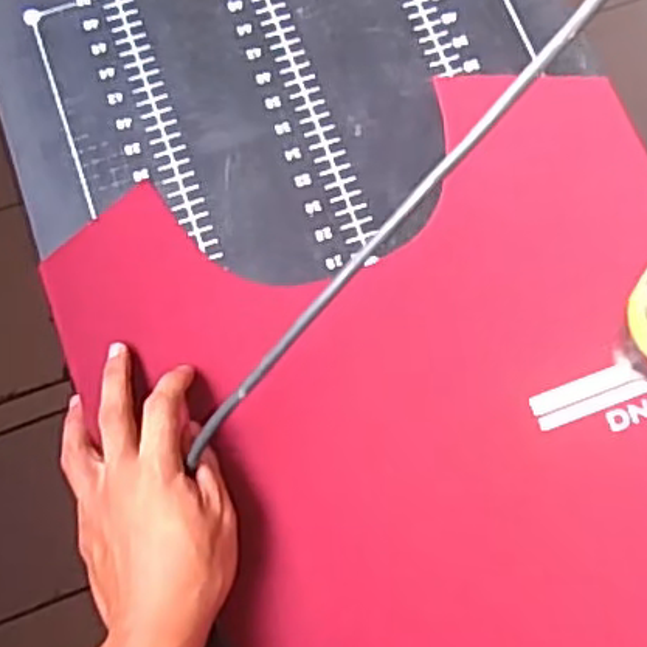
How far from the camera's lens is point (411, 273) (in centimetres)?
58.7

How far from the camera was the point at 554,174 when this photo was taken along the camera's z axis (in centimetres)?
57.6

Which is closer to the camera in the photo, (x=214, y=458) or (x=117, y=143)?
(x=214, y=458)

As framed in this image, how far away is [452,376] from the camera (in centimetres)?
58.4

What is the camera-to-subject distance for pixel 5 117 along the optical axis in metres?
0.608

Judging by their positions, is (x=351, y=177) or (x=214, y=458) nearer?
(x=214, y=458)

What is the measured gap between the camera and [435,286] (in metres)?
0.588

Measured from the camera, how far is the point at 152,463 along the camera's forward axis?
0.512 metres

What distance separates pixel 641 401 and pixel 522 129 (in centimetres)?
18.7

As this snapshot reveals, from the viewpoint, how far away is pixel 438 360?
584mm

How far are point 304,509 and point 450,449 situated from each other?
0.099 metres

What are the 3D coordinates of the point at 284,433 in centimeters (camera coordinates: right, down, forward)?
(-2.4, 6.6, 56.2)

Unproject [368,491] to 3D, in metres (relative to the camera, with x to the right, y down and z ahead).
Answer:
(0.028, 0.101, 0.568)

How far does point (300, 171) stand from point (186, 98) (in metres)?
0.095

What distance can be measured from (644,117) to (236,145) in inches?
15.95

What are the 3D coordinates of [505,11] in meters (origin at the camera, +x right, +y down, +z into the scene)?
(0.129, -0.221, 0.621)

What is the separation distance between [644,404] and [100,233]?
0.361 meters

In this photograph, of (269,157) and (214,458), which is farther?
(269,157)

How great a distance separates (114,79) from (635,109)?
46.5 centimetres

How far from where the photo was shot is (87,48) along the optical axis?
617 mm

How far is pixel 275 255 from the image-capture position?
1.923 ft
